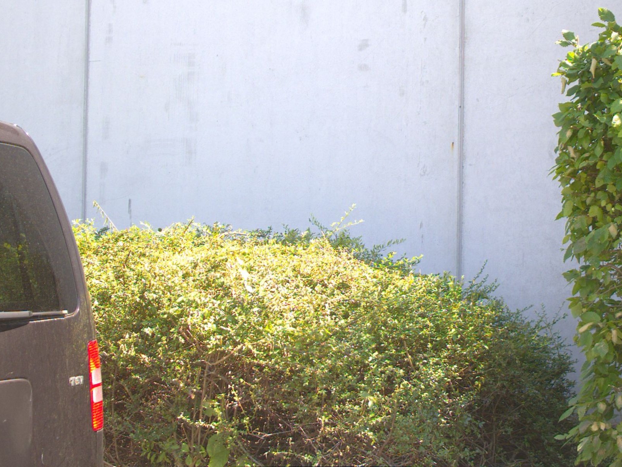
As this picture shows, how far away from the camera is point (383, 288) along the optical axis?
18.9 ft

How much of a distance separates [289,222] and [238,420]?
2.91m

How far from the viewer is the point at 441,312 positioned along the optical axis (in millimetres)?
5260

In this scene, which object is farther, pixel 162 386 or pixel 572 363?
pixel 572 363

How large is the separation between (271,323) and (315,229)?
114 inches

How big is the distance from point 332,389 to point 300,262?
1415 mm

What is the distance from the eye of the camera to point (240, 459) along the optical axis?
203 inches

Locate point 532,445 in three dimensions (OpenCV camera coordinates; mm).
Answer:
(1010, 959, 6077)

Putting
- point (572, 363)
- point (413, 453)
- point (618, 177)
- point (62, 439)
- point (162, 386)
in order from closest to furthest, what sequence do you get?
point (62, 439) < point (618, 177) < point (413, 453) < point (162, 386) < point (572, 363)

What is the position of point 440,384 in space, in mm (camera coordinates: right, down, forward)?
(483, 561, 4981)

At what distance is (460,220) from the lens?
7456 millimetres

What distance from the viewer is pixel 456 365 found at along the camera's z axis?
5185 mm

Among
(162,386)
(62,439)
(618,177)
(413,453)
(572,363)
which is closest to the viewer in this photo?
(62,439)

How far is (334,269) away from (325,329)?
0.63 m

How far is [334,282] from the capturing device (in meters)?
5.47

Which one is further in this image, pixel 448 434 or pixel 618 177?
pixel 448 434

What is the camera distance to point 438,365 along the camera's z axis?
5.05m

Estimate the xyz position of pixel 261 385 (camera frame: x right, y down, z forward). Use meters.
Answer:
(-0.19, 0.57, 5.08)

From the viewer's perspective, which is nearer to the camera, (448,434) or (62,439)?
(62,439)

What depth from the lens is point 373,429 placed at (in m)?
4.81

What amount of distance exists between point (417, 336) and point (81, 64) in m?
4.62

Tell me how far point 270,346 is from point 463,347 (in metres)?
0.78

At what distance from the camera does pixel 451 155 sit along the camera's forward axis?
24.5ft
